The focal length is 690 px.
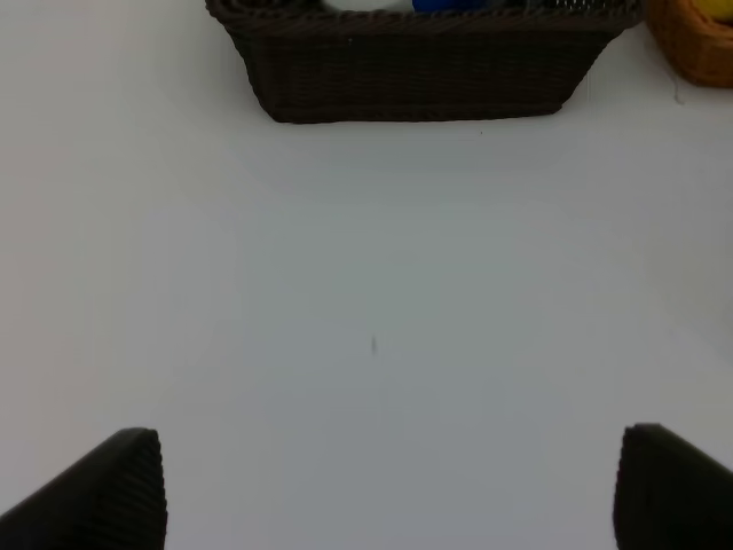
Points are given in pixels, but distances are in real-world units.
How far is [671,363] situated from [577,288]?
73 millimetres

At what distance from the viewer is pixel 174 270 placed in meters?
0.450

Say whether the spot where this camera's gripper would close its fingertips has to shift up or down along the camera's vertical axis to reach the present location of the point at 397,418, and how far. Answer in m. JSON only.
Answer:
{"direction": "down", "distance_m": 0.050}

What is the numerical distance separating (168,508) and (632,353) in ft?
0.939

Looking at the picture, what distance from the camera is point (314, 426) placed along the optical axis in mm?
393

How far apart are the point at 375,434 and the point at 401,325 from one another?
2.94 inches

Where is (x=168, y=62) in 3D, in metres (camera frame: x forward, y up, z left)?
(0.567, 0.176, 0.165)

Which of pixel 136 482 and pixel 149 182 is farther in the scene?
pixel 149 182

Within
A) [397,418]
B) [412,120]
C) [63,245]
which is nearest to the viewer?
[397,418]

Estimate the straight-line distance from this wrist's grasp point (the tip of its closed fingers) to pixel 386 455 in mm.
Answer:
270

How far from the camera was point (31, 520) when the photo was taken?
0.088 metres

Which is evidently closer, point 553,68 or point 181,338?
point 181,338

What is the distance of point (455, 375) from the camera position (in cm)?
41.8

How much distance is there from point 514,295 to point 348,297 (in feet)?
0.358

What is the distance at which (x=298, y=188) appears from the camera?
1.638ft

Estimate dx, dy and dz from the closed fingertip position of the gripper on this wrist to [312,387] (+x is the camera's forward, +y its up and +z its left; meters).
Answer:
(0.283, -0.033, 0.039)

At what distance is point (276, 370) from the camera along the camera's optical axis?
16.24 inches

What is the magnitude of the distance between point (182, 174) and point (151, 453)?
0.409 metres

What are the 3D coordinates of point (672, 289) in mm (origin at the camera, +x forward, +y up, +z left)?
(467, -6, -200)

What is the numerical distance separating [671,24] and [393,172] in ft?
0.905

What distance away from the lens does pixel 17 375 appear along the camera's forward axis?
400 mm

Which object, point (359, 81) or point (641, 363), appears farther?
point (359, 81)

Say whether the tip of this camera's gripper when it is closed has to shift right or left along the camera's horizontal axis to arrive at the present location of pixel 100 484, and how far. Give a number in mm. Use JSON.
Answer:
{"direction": "left", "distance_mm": 42}

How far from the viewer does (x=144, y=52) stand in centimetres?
57.2

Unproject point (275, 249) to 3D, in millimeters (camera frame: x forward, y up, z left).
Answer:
(466, 21, 65)

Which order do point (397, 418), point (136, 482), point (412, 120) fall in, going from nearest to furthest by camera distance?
point (136, 482)
point (397, 418)
point (412, 120)

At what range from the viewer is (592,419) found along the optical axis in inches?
16.00
